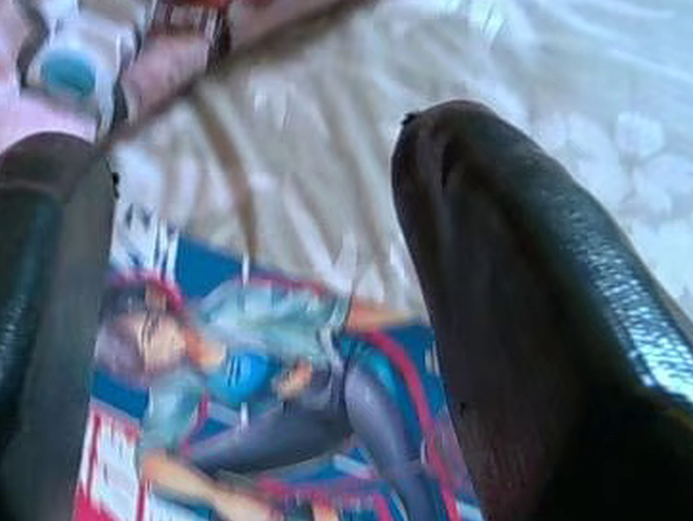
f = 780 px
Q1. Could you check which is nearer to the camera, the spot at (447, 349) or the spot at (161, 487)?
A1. The spot at (447, 349).

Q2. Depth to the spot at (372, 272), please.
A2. 39.3 centimetres.

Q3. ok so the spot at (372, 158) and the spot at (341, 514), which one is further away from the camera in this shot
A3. The spot at (372, 158).

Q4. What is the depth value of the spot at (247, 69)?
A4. 45.1 centimetres.

